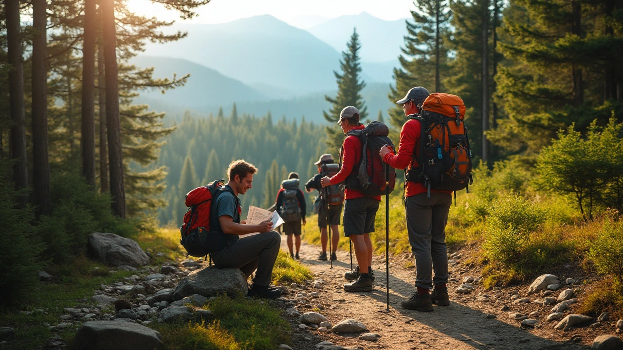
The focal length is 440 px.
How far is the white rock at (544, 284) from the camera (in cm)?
555.9
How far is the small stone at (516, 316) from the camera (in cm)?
507.0
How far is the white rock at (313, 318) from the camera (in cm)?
529.7
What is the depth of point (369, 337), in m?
4.707
